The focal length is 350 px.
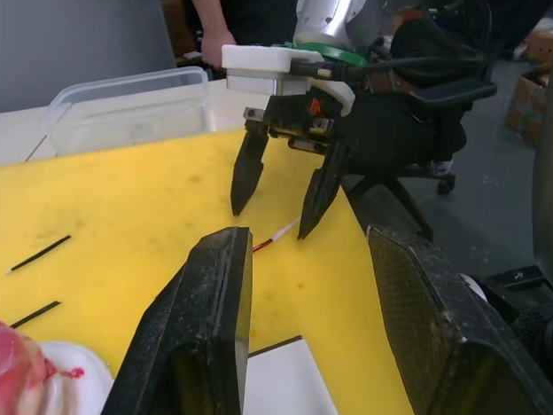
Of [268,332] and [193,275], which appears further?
[268,332]

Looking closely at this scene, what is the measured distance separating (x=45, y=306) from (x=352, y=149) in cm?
24.5

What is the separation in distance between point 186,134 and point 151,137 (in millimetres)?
47

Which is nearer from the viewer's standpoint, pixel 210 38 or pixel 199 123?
pixel 199 123

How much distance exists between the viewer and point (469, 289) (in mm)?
63

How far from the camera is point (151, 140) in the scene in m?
0.46

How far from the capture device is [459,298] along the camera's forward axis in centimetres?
6.1

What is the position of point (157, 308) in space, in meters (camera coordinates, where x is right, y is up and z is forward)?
(-0.021, -0.018, 0.062)

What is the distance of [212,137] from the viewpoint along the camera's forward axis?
1.380 ft

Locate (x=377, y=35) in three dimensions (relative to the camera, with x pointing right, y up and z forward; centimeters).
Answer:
(8.2, 13.8, 28.1)

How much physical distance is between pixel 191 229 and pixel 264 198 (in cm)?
7.0

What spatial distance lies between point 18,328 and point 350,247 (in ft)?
0.78

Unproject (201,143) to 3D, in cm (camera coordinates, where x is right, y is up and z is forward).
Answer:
(-8.8, 7.5, 41.2)

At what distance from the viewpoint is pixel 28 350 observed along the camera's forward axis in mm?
159

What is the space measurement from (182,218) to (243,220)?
56mm

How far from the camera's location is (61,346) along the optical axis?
0.20m

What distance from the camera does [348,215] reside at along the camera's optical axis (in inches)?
11.41

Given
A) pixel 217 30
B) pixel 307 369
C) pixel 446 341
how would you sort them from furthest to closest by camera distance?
pixel 217 30
pixel 307 369
pixel 446 341

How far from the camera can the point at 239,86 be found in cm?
21.4

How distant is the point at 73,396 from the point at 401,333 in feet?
0.59

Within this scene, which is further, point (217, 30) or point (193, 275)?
point (217, 30)

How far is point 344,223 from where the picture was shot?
0.929 feet

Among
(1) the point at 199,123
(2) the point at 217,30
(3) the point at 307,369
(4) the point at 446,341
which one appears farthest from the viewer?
(2) the point at 217,30
